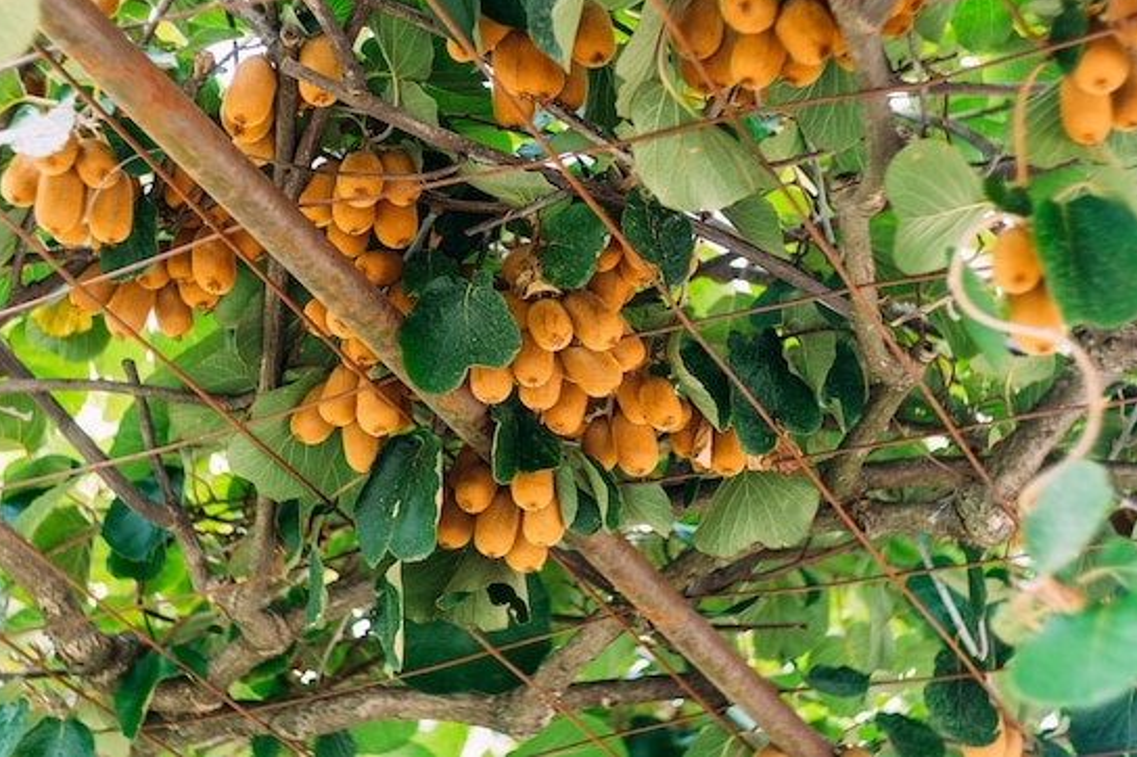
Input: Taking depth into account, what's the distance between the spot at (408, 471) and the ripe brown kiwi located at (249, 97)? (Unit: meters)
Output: 0.35 m.
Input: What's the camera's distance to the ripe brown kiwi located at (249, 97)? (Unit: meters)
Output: 1.66 m.
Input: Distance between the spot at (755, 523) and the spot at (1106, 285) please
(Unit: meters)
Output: 0.63 m.
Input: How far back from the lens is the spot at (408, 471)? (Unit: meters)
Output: 1.76 m.
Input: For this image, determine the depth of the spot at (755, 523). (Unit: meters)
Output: 1.92 m.
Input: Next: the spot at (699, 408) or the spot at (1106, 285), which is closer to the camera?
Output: The spot at (1106, 285).
